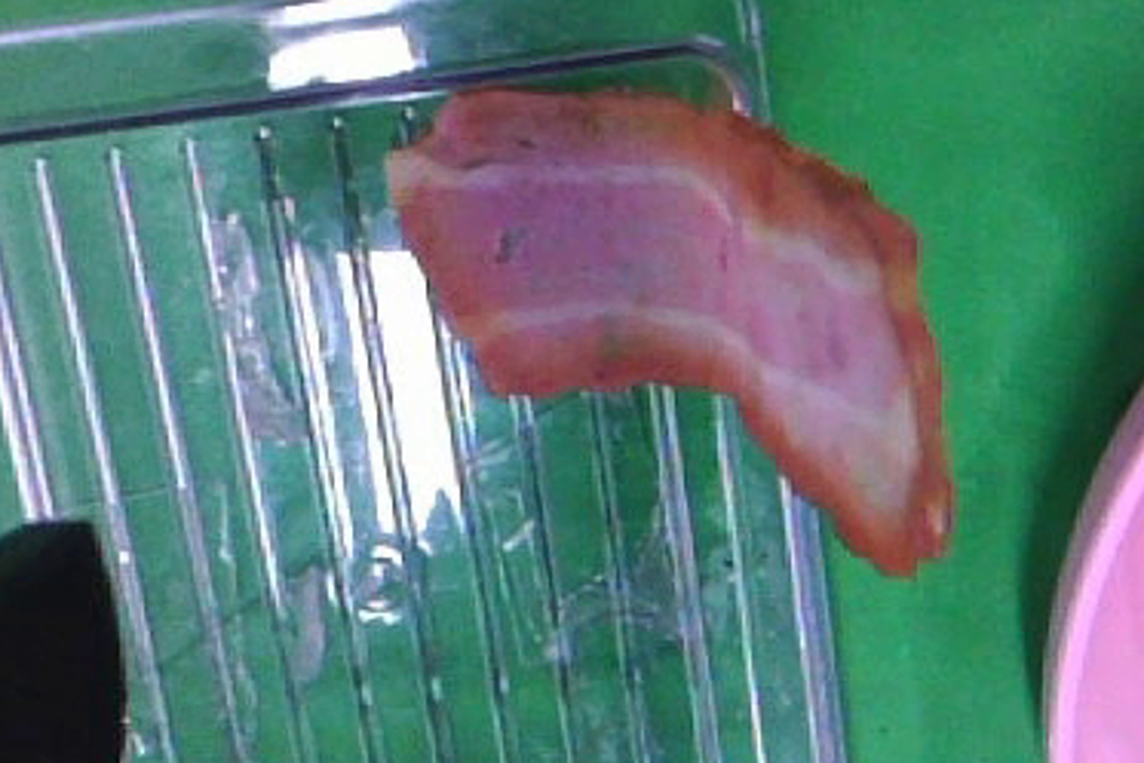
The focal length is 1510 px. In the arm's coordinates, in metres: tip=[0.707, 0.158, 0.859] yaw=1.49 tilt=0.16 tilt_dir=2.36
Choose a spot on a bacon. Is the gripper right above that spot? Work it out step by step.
Bacon: at (614, 240)
Spot straight below the gripper: (627, 246)
Offset right in the picture ~ -0.001 m
Offset up in the picture ~ 0.001 m
Picture right, in the arm's axes = (cos(yaw), sin(yaw)) = (cos(1.49), sin(1.49)) = (0.081, 0.997)
Picture up, in the arm's axes = (-sin(yaw), cos(yaw)) = (-0.997, 0.081)
Move = offset right * picture right + offset up * picture up = -0.001 * (0.081, 0.997) + 0.001 * (-0.997, 0.081) = (-0.001, -0.001) m
New position = tip + move = (0.707, 0.158) + (-0.001, -0.001) = (0.706, 0.157) m
Length of the move = sqrt((-0.001)**2 + (-0.001)**2) = 0.001 m
Lined up (within 0.02 m)? 0.001 < 0.02, so yes
